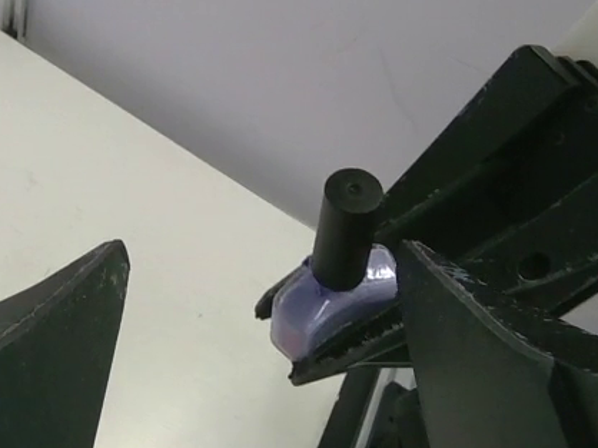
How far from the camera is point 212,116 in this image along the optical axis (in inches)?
32.17

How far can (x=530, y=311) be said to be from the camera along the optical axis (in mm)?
101

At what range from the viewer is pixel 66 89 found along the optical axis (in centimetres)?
78.6

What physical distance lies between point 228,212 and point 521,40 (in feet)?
1.362

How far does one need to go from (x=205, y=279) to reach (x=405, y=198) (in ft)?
1.691

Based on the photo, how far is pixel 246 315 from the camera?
675mm

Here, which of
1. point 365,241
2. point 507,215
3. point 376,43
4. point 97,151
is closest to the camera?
point 365,241

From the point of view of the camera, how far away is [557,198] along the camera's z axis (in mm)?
188

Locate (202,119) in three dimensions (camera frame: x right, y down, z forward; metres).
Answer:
(-0.145, -0.156, 0.827)

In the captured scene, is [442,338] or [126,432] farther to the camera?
[126,432]

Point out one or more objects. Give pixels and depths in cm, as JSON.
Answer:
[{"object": "bottle", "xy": [339, 296], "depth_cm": 16.2}]

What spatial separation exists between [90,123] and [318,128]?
1.043 feet

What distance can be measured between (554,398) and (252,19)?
70.0 centimetres

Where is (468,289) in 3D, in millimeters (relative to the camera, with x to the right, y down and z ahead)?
(32, 13, 111)

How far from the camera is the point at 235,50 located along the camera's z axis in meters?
0.740

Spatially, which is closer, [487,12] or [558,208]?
[558,208]

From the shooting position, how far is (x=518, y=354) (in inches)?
3.24

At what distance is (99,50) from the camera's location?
82.5 centimetres
